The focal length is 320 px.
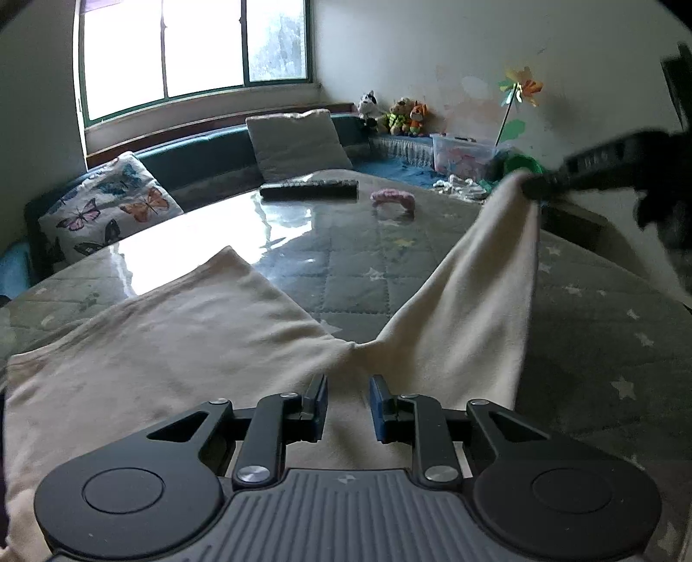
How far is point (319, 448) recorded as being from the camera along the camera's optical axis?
15.5 centimetres

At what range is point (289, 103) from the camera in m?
2.422

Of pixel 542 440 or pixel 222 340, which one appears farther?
pixel 222 340

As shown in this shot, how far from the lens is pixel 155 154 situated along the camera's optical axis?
1356mm

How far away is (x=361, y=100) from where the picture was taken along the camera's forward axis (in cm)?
212.0

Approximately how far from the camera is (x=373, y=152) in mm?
2189

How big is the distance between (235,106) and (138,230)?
162.2 cm

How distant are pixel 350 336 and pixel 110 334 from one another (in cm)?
21.8

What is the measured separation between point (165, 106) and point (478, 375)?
262.9 cm

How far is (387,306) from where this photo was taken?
26.3cm

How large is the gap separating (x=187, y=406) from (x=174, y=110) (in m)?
2.551

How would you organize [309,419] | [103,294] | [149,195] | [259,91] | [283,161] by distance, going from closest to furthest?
1. [309,419]
2. [103,294]
3. [149,195]
4. [283,161]
5. [259,91]

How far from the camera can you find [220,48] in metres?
1.876

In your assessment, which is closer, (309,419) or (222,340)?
(309,419)

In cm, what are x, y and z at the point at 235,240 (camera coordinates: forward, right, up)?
(37.9, -14.1, 8.1)

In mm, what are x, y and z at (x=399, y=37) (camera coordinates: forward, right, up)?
(1693, 361, 1918)

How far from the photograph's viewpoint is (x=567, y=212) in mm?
1338

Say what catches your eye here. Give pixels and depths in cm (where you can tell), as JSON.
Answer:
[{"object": "clear box", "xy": [463, 151]}, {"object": "butterfly cushion", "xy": [108, 208], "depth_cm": 108.6}, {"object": "glass-topped table", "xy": [346, 268]}, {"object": "pink toy", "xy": [392, 198], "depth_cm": 45.2}, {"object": "black remote", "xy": [309, 189], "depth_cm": 50.8}]
